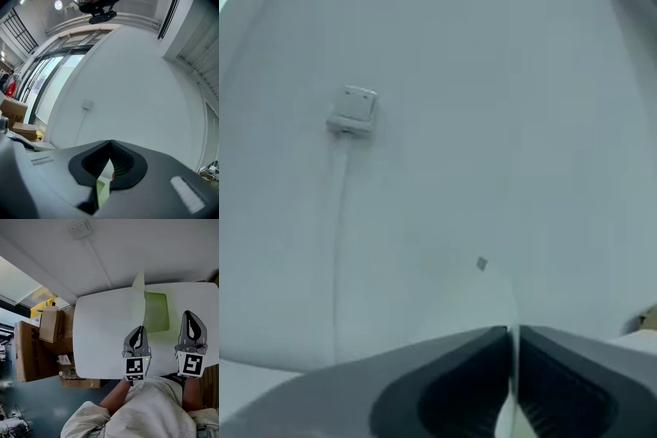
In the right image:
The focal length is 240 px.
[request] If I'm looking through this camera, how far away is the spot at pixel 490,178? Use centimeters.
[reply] 54.7
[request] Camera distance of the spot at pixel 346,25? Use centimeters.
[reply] 43.6
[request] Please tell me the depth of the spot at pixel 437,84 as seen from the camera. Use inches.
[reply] 19.7
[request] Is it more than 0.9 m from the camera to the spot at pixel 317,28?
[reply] no
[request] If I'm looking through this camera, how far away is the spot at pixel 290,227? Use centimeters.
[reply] 43.4
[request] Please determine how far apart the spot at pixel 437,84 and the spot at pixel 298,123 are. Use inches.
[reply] 11.8
